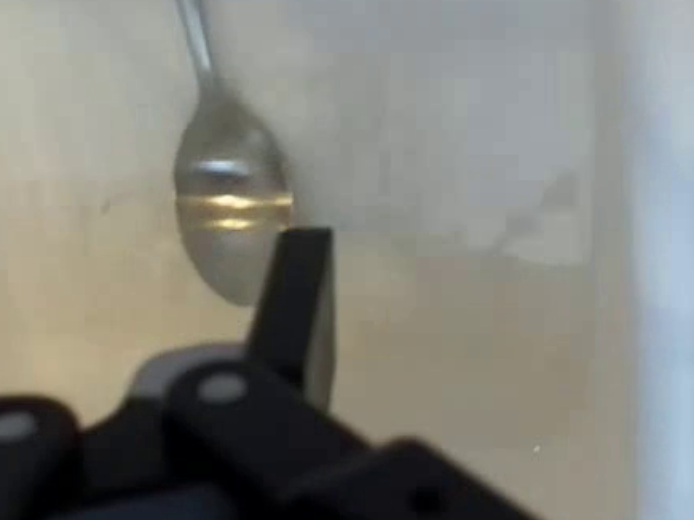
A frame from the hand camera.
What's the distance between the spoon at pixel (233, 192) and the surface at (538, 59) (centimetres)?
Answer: 10.6 cm
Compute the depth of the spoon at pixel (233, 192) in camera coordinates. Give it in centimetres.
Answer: 36.5 cm
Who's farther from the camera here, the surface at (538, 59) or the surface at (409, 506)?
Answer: the surface at (538, 59)
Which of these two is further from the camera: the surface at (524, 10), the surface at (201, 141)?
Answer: the surface at (201, 141)
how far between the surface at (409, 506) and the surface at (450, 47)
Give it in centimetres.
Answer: 24.3 cm
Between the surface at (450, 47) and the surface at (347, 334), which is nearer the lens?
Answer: the surface at (450, 47)
